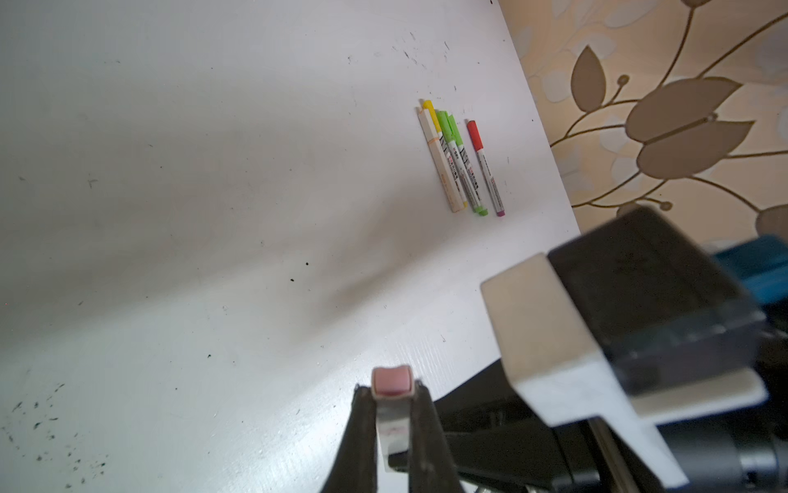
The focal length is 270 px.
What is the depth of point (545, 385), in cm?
6.2
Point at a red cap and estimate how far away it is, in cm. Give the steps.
Pixel: (472, 124)
Edges: (470, 121), (479, 149)
Apparent size = sqrt((479 - 470)^2 + (149 - 121)^2) = 29 px
Real size ≈ 4.2 cm
Depth = focal length * real size / apparent size = 270 * 4.2 / 29 = 39.1 cm
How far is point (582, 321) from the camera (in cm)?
6.0
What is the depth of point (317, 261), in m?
0.253
